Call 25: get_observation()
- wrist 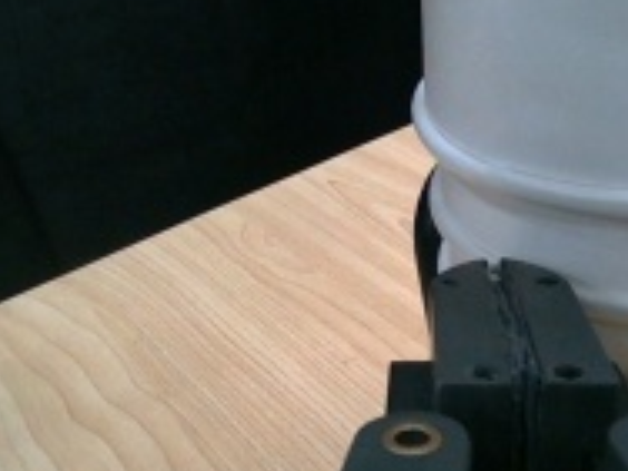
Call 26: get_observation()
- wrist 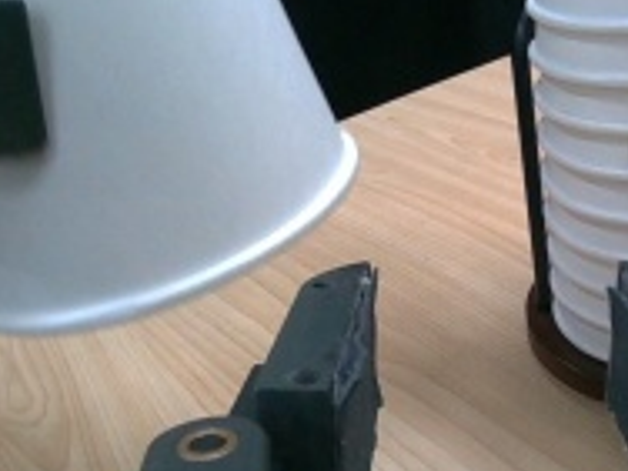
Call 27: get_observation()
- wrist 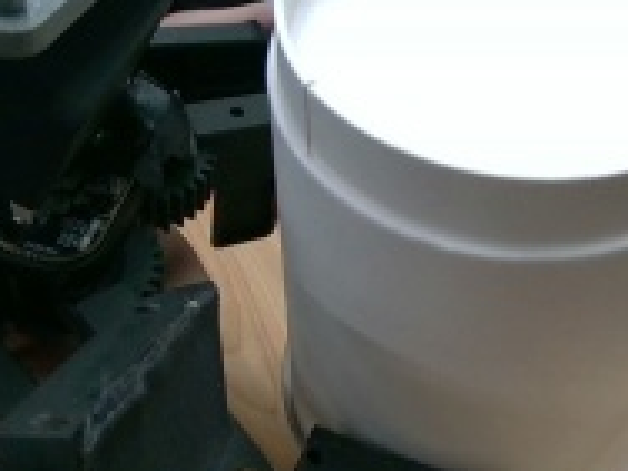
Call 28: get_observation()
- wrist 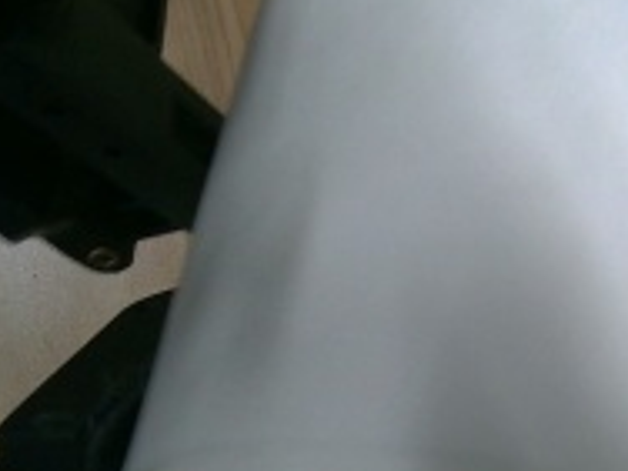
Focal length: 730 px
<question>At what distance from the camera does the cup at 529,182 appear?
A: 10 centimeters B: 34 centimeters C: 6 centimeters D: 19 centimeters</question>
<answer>C: 6 centimeters</answer>
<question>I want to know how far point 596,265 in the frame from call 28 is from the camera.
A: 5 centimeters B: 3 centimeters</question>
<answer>A: 5 centimeters</answer>
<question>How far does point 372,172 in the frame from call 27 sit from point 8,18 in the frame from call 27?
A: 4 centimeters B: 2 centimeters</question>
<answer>A: 4 centimeters</answer>
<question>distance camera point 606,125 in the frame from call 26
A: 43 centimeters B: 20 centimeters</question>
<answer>B: 20 centimeters</answer>
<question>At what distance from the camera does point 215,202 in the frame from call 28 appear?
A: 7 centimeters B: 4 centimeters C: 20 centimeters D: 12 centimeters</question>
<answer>A: 7 centimeters</answer>
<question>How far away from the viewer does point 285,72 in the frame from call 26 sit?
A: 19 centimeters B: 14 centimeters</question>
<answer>B: 14 centimeters</answer>
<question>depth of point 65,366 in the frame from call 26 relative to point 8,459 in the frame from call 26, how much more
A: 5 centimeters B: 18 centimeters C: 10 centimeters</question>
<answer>A: 5 centimeters</answer>
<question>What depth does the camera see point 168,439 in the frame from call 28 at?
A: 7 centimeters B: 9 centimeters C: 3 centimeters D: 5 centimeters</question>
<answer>A: 7 centimeters</answer>
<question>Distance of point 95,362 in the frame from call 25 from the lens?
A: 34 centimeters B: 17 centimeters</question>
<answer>A: 34 centimeters</answer>
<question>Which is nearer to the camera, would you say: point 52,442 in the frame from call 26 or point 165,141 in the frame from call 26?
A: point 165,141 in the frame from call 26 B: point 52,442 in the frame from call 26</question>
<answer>A: point 165,141 in the frame from call 26</answer>
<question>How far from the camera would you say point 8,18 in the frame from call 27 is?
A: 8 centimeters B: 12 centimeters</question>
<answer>A: 8 centimeters</answer>
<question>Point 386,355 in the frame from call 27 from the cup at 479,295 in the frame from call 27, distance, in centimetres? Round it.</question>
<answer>2 centimeters.</answer>
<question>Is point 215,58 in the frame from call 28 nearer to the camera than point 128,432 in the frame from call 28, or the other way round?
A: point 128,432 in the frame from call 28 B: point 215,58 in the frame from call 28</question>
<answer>A: point 128,432 in the frame from call 28</answer>
